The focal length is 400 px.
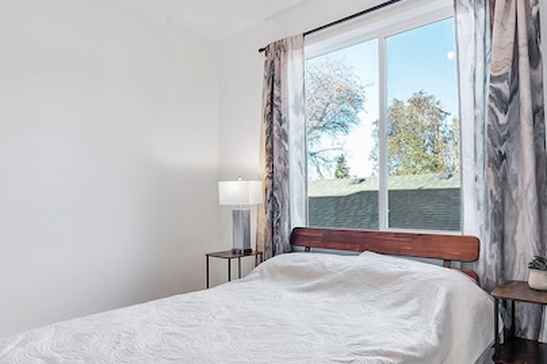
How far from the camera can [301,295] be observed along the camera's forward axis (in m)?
2.25

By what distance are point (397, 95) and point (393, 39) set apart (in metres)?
0.40

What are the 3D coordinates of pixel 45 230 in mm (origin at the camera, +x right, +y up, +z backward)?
(-1596, -348, -2791)

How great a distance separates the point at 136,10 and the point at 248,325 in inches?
110

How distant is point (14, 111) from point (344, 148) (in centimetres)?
232

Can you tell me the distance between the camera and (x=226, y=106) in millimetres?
3922

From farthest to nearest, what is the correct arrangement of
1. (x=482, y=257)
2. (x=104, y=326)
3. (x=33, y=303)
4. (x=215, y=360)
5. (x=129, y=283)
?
(x=129, y=283) > (x=33, y=303) > (x=482, y=257) > (x=104, y=326) > (x=215, y=360)

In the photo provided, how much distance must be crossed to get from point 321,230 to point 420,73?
4.26 feet

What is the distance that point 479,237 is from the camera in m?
2.21

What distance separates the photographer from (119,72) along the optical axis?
3.27m

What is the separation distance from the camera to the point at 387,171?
9.28 feet

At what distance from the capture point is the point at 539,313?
197 centimetres

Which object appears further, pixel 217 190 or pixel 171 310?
pixel 217 190

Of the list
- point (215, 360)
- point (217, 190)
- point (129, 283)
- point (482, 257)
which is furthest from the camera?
point (217, 190)

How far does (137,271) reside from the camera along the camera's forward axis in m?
3.27

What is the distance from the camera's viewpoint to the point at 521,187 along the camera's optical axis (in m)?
2.04

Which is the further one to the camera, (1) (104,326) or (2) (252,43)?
(2) (252,43)

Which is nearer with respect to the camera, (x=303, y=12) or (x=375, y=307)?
(x=375, y=307)

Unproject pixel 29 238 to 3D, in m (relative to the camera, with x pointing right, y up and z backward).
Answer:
(-1.66, -0.39, -2.71)

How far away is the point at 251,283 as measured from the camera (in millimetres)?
2506

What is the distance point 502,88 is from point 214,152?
2.55 m

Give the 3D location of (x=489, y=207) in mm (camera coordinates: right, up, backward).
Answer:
(1157, -142, -2100)

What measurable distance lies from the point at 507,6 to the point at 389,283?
1603 mm
